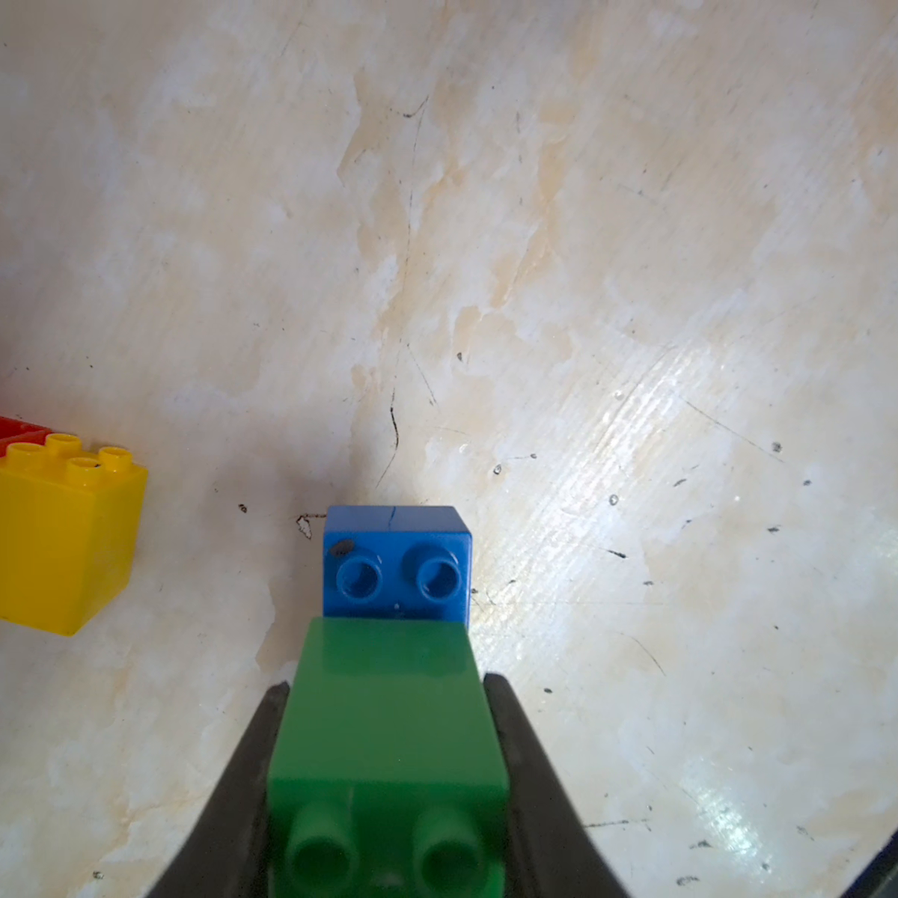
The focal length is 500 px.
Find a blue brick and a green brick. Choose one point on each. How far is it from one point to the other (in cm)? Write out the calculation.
Blue brick: pixel (396, 550), depth ≈ 10.1 cm
Green brick: pixel (387, 793), depth ≈ 6.5 cm
Gap in the image plane ≈ 2.2 cm
Depth gap = 10.1 − 6.5 = 3.6 cm
Total distance = √(gap in the image plane² + depth gap²) = √(2.2² + 3.6²) = 4.2 cm
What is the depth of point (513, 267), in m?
0.151
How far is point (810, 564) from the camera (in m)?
0.165
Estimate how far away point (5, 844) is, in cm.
17.6
